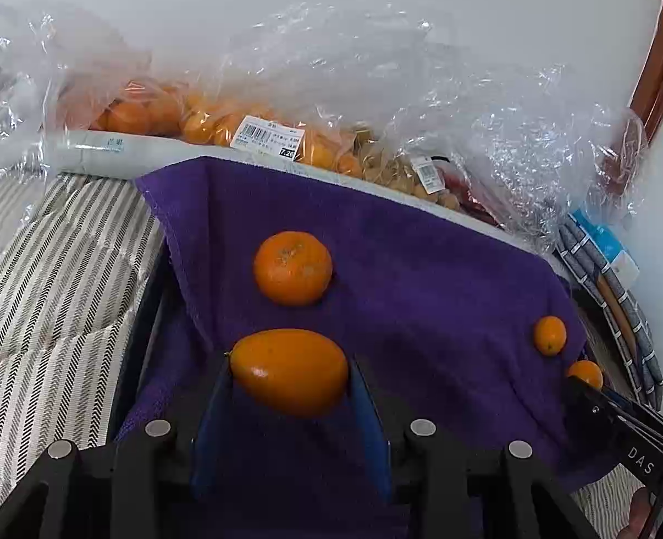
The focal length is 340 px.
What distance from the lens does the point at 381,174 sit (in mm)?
298

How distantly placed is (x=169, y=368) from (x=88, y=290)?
0.253 ft

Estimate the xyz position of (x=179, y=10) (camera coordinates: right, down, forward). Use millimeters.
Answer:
(-139, -260, 235)

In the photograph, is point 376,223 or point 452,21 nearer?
point 376,223

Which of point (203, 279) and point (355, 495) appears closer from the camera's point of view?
point (355, 495)

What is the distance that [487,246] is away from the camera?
267mm

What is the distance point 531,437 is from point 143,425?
21.9 centimetres

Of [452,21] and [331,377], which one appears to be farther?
[452,21]

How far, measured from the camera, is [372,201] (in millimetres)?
233

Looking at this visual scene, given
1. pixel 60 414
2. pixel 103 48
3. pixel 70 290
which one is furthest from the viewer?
pixel 103 48

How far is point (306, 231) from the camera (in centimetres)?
21.4

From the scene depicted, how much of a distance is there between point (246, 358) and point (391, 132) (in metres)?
0.28

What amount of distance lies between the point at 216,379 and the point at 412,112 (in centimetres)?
31.5

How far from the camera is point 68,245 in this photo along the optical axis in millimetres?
154

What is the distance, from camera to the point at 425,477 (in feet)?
0.20

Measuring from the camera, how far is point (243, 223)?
19.8cm

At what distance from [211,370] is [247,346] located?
16 mm

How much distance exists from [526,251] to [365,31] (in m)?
0.27

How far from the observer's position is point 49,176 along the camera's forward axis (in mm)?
181

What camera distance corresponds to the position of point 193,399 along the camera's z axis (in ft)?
0.28

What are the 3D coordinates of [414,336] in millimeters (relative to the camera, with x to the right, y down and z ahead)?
(50, 39, 192)

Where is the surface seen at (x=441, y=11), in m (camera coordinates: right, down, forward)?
(0.131, -0.281, 0.278)

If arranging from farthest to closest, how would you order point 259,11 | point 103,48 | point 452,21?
1. point 452,21
2. point 259,11
3. point 103,48
